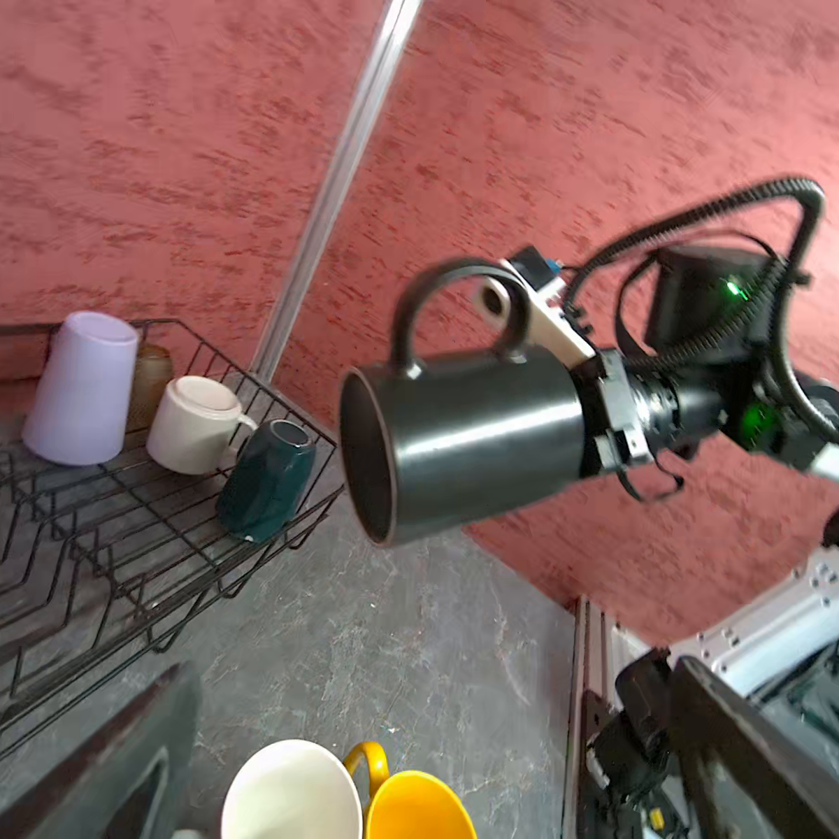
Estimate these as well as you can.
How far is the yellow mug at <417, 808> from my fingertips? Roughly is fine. approx 31 centimetres
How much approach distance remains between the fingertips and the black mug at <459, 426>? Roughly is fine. Estimated 11 centimetres.
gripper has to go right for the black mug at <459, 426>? Yep
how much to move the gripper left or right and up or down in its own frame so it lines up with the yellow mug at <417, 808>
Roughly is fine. Go 1 centimetre to the left and 28 centimetres down.
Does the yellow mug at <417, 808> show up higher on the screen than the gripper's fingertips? Nope.
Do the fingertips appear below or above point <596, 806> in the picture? In the picture, the fingertips are above point <596, 806>.
